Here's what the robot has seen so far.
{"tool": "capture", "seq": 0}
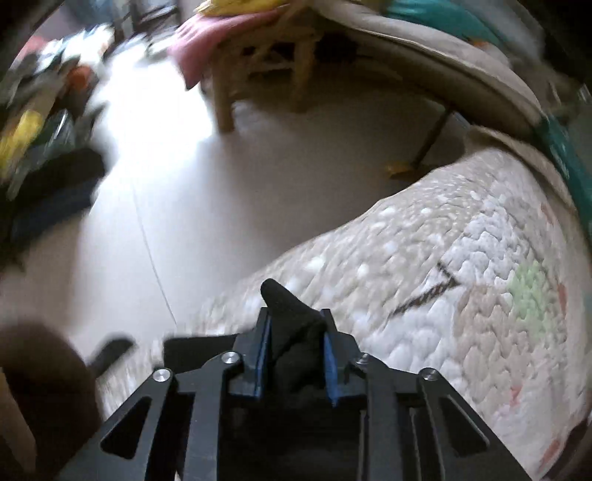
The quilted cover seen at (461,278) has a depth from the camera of 13 cm.
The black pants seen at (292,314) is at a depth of 11 cm.
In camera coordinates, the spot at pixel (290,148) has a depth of 57 cm.
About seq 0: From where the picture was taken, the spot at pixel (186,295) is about 44 cm away.
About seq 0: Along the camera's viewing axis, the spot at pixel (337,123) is 63 cm out.
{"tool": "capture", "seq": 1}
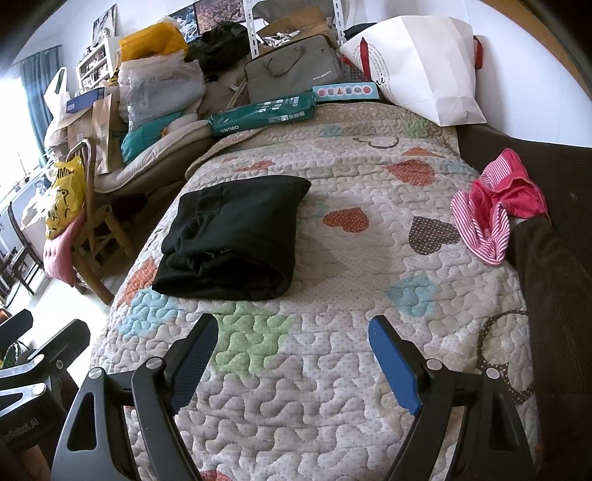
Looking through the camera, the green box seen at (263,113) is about 55 cm away.
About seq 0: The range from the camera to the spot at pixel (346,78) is 75 cm.
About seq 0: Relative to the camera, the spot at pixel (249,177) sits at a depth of 54 cm.
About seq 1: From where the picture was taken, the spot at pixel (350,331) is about 19 cm away.
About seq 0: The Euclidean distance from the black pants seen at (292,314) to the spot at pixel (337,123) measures 70 cm.
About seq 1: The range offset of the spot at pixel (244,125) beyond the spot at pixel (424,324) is 39 cm.
